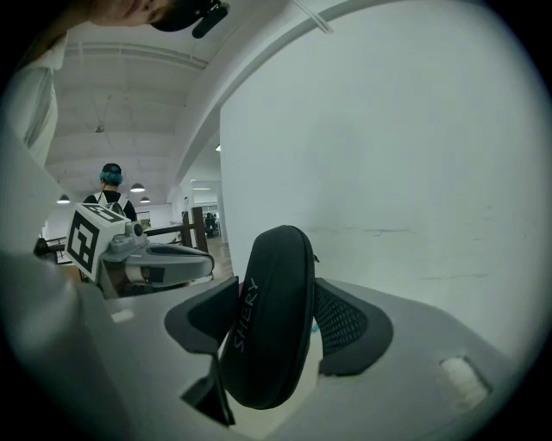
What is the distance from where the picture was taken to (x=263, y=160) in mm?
639

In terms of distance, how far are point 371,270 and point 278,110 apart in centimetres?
78.2

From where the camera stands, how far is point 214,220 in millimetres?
4686

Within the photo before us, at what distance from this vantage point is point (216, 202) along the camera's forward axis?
169.42 inches

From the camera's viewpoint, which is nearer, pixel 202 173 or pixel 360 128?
pixel 360 128

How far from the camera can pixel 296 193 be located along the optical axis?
534 millimetres

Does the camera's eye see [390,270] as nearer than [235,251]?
Yes

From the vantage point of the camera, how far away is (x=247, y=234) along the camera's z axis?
2.643ft

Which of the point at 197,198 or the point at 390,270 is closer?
the point at 390,270

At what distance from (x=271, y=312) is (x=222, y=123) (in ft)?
4.244

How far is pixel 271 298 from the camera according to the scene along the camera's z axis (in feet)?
0.315

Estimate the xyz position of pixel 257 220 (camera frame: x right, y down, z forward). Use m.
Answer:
(-0.109, 0.009, 0.725)

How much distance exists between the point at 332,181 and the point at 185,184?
436.4cm

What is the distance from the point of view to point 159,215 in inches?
137.51

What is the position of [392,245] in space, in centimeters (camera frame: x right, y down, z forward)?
(34.7, 8.0, 31.2)

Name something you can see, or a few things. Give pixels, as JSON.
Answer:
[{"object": "case", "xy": [272, 327]}]

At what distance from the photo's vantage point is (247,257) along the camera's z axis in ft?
2.766

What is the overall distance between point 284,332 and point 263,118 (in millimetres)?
821
